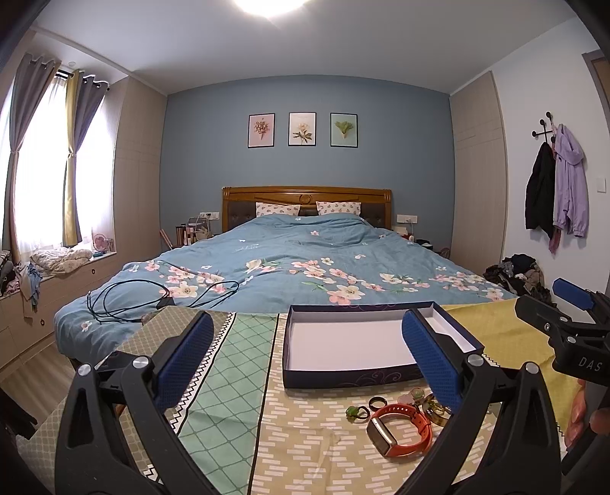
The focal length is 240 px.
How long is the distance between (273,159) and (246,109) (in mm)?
729

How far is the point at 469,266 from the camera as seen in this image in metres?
2.118

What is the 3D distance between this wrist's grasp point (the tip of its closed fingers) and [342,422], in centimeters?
17.8

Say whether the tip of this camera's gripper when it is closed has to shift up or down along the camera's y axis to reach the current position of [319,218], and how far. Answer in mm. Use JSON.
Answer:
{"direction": "up", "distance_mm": 287}

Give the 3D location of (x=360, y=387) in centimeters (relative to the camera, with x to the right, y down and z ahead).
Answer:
(6.9, 18.3, 25.8)

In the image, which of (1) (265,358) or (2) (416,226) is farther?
(2) (416,226)

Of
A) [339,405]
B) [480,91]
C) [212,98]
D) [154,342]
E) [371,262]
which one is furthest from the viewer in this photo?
[212,98]

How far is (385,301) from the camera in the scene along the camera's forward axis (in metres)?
0.676

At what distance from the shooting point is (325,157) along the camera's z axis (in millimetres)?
2410

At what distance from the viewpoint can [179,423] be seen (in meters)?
0.169

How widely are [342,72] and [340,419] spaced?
2.940 meters

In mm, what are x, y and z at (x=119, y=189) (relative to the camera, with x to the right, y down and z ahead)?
(-1928, -572, 1789)

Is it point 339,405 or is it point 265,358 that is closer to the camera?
point 339,405

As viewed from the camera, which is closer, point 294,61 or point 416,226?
point 294,61

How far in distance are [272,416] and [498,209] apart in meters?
2.363

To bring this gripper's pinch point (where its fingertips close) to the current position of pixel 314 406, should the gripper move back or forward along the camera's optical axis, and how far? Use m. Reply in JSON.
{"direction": "forward", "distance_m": 0.095}

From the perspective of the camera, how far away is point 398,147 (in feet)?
7.727

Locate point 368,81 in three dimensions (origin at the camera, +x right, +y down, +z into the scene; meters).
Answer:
(0.727, -1.944, 2.219)

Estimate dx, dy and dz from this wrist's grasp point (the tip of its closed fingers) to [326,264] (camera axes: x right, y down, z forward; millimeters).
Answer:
(82, 50, 902)

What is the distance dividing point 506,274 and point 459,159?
1.607m

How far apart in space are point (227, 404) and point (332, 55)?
8.688 ft

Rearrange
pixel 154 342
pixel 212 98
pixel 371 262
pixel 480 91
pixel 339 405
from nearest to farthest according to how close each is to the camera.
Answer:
pixel 339 405
pixel 154 342
pixel 371 262
pixel 480 91
pixel 212 98

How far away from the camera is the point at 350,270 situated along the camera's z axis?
1.038 m

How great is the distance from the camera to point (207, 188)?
2507mm

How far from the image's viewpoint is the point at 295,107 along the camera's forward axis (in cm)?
231.3

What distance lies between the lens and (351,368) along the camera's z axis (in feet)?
0.969

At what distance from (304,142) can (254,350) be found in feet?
7.949
